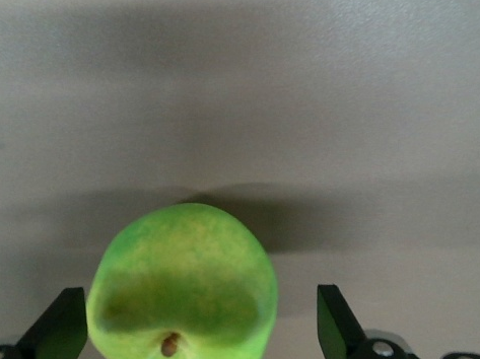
The TCP must translate sideways to align with the apple seen at 184,300, by 0.5 centimetres to the left.
The apple seen at 184,300 appears at a camera distance of 14.3 centimetres.
